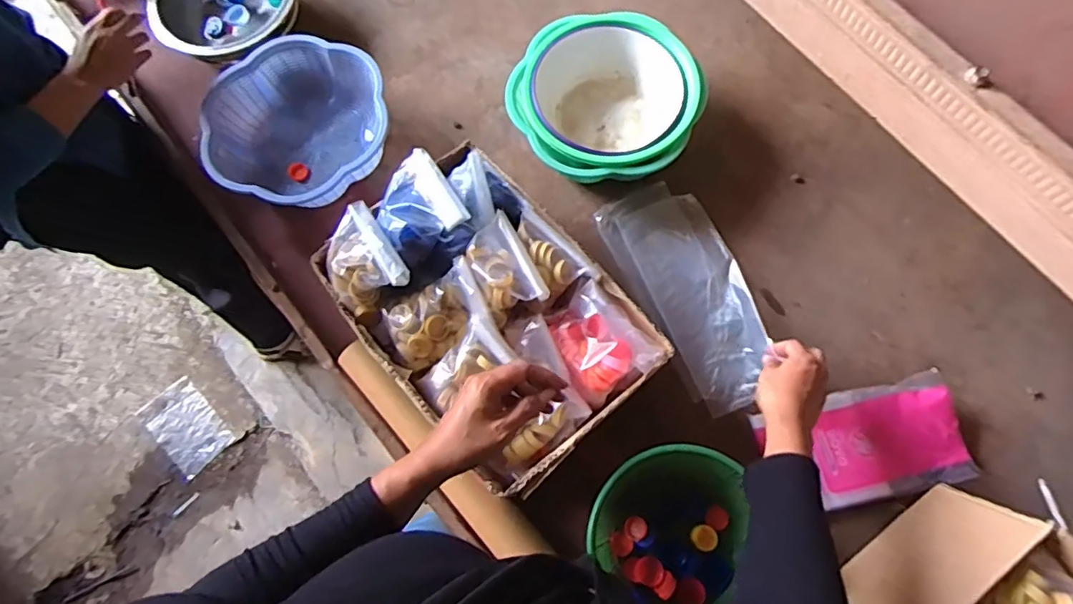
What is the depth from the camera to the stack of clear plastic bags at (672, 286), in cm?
77.2
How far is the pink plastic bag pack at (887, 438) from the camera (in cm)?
70.2
